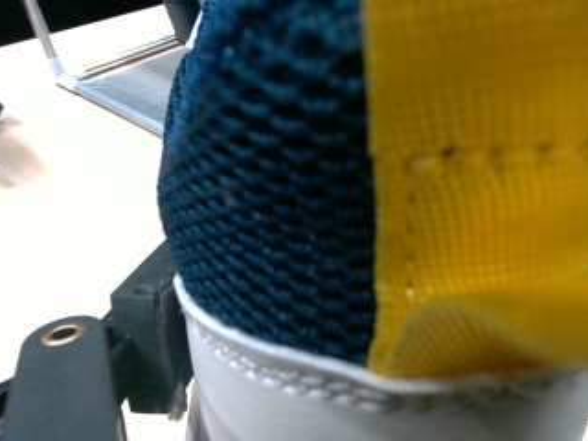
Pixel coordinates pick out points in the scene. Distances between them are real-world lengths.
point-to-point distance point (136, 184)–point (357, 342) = 27.5 cm
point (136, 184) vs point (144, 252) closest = point (144, 252)
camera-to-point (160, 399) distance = 8.4 cm
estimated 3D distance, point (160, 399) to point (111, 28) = 57.0 cm
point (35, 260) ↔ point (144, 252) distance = 6.3 cm
